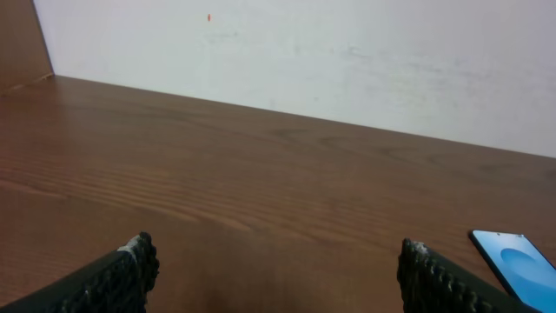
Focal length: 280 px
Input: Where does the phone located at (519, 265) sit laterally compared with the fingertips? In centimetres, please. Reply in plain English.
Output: Relative to the jaws, the side-to-side position of the phone located at (519, 265) is 27.3 centimetres right.
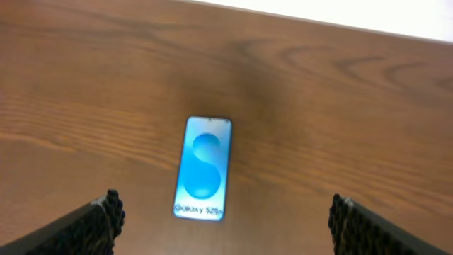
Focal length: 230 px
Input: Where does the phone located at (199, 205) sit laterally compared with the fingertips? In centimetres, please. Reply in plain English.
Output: Relative to the jaws, the side-to-side position of the phone located at (199, 205) is 4.2 centimetres left.
